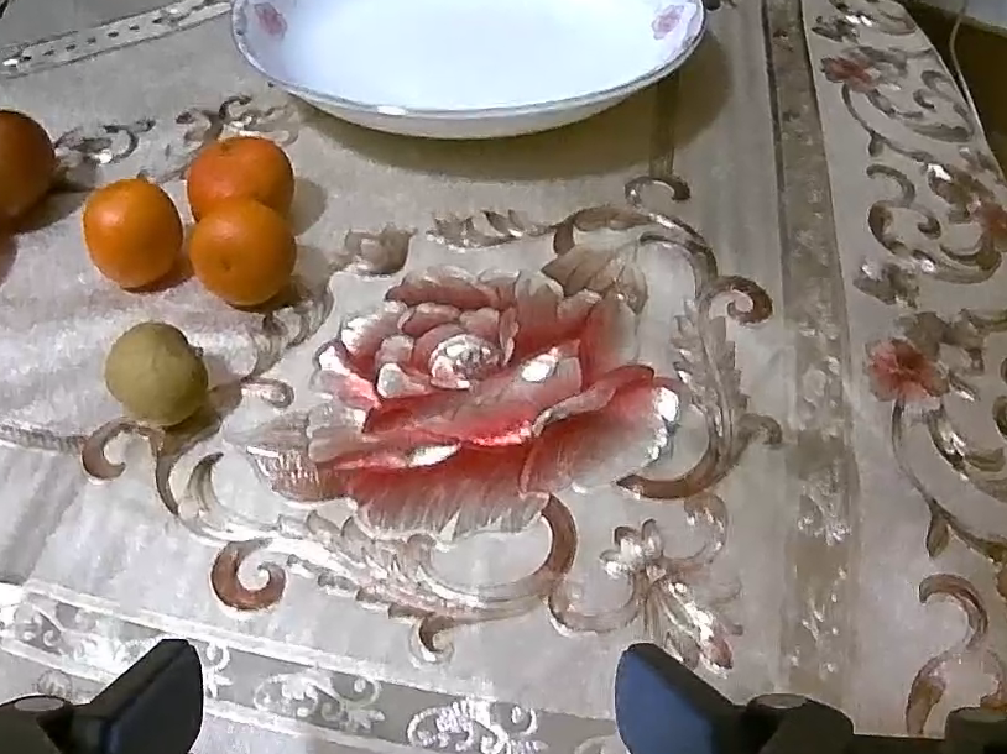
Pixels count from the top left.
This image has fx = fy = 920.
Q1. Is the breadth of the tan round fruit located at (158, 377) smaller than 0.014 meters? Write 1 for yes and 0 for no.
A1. 0

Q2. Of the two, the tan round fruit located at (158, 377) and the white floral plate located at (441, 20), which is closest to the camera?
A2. the tan round fruit

